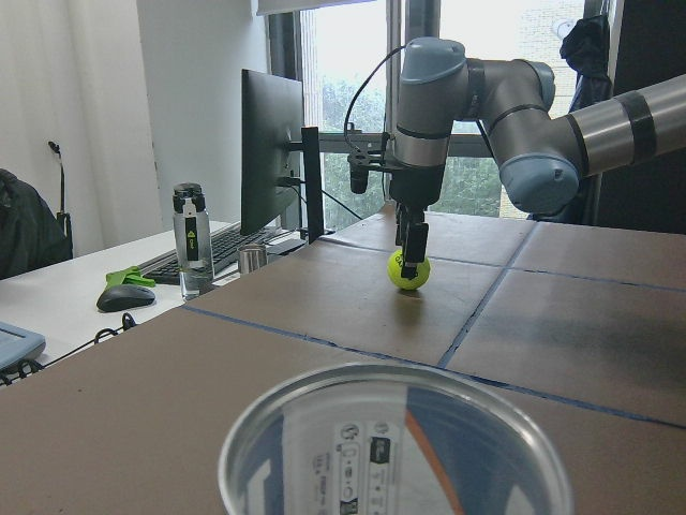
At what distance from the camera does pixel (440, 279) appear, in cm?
Somewhere near 84.1 cm.
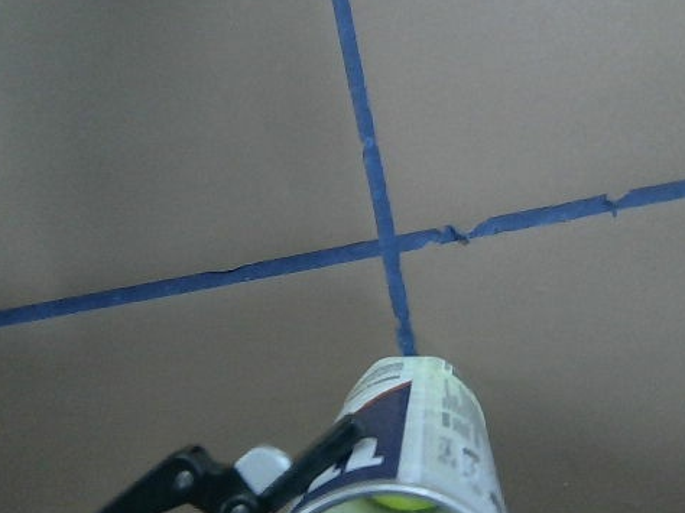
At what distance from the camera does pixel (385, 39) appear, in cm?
Somewhere near 38.6 cm.
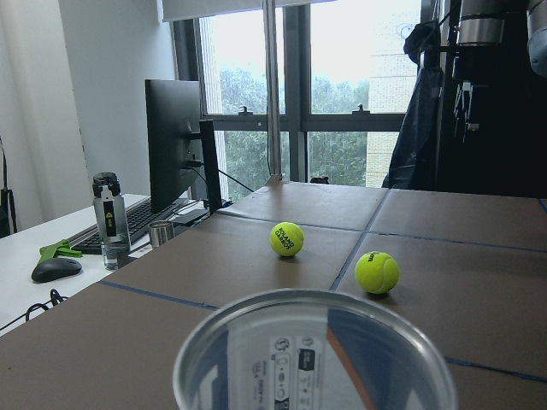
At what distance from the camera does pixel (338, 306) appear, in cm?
Somewhere near 15.2 cm.
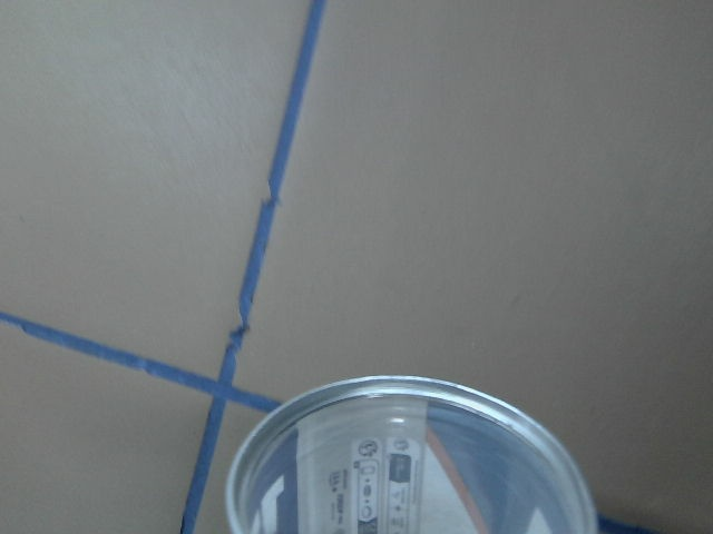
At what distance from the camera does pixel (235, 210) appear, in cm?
Somewhere near 34.4 cm.
